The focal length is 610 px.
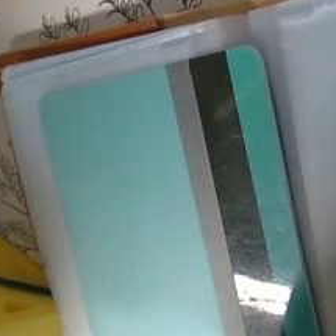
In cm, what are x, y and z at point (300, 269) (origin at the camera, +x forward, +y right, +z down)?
(9.3, 2.1, 1.6)

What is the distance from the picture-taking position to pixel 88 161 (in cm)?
12.2

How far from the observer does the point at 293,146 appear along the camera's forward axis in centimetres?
9.0

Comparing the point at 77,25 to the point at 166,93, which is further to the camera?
the point at 77,25

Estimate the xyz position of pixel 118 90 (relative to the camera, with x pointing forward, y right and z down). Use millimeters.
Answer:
(112, -9, -14)

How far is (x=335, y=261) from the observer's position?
8.9cm

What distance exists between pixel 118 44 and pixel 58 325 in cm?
6.7

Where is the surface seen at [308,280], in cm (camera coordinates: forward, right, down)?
(9.3, 2.2, 1.8)

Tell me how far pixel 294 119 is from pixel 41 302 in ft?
0.257

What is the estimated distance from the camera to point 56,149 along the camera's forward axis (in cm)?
12.9

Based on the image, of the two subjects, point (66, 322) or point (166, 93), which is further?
point (66, 322)

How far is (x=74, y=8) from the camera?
129 millimetres

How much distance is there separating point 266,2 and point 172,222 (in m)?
0.041

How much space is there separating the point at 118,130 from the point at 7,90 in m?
0.036

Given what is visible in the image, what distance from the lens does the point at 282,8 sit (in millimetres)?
87

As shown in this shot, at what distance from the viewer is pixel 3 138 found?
0.532ft

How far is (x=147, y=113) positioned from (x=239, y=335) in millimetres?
41

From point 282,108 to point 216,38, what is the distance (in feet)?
0.051

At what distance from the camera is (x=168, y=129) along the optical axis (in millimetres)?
105

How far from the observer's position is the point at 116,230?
0.397 feet

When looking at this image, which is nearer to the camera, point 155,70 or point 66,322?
point 155,70
